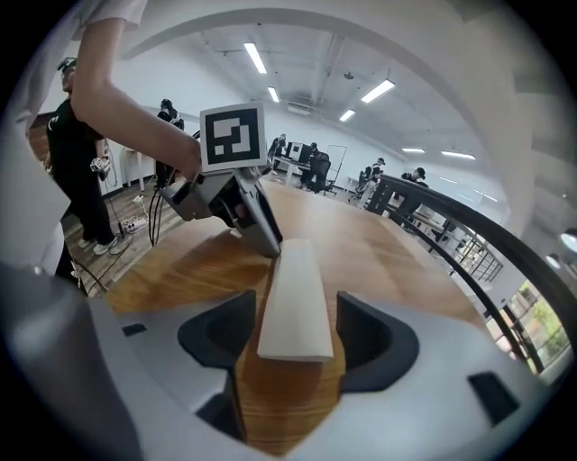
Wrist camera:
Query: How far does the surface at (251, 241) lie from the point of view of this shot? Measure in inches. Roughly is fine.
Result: Looks like 7 inches.
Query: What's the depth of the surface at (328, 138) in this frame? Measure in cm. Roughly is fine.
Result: It's roughly 503 centimetres from the lens.
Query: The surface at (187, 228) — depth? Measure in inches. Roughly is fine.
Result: 8 inches.
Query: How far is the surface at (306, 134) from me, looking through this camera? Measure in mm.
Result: About 5024 millimetres from the camera.
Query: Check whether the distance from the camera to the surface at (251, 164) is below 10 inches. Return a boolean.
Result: true
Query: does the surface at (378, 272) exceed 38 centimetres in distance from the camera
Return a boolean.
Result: false
